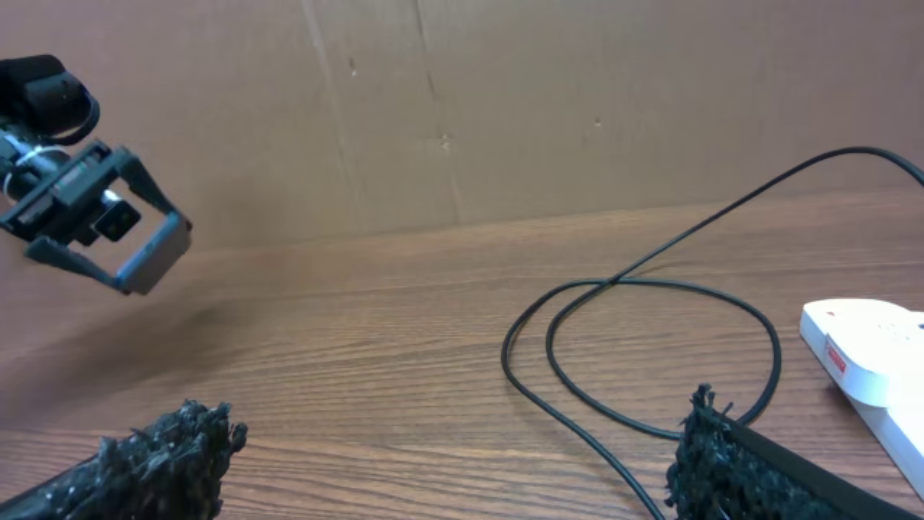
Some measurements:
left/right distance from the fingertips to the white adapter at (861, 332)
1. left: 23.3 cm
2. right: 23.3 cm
2
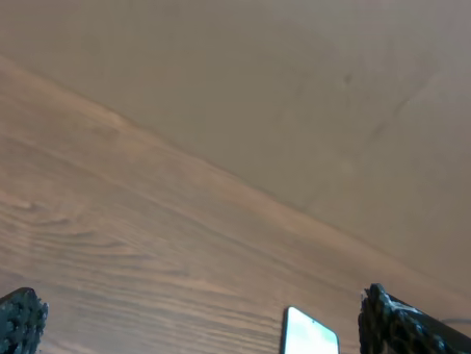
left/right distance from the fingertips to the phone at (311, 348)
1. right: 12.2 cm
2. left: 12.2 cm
1
